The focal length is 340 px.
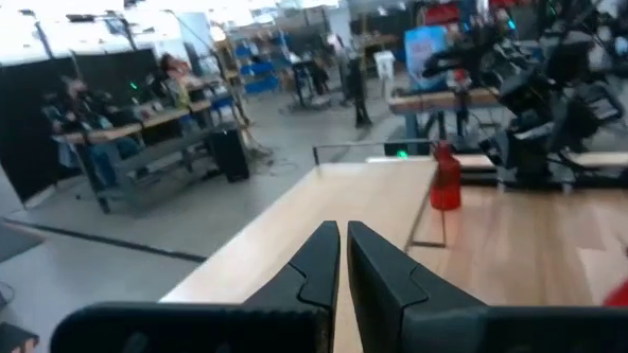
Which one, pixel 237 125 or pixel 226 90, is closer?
pixel 237 125

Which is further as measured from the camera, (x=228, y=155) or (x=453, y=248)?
(x=228, y=155)

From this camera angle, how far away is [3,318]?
207.6cm

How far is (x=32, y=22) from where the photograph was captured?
12.345 feet

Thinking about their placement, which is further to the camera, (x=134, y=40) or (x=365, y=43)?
(x=365, y=43)

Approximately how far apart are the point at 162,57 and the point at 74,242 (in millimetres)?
2303

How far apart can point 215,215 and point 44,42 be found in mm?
3021

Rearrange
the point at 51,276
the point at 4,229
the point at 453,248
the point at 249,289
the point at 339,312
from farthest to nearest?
1. the point at 4,229
2. the point at 51,276
3. the point at 453,248
4. the point at 249,289
5. the point at 339,312

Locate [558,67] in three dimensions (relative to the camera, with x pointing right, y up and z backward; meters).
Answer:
(0.362, 0.162, -0.503)

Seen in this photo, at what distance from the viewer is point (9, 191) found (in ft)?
15.494

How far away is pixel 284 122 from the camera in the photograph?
570.1 centimetres

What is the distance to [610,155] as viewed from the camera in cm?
71.6

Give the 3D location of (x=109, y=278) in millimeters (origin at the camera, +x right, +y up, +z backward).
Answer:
(-1381, -688, -2302)

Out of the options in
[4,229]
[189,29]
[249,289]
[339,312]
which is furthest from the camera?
[189,29]

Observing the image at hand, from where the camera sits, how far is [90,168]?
324.1 centimetres

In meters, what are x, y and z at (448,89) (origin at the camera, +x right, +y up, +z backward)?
(0.696, 0.452, -1.777)

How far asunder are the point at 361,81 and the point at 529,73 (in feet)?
15.088

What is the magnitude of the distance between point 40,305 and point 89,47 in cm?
329.0

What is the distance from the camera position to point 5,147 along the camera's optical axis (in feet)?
12.288

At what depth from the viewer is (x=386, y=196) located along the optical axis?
1.382ft

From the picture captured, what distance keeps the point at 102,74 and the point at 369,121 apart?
3234 mm

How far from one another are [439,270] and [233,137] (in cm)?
331.7

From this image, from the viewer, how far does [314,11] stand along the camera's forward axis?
5008mm
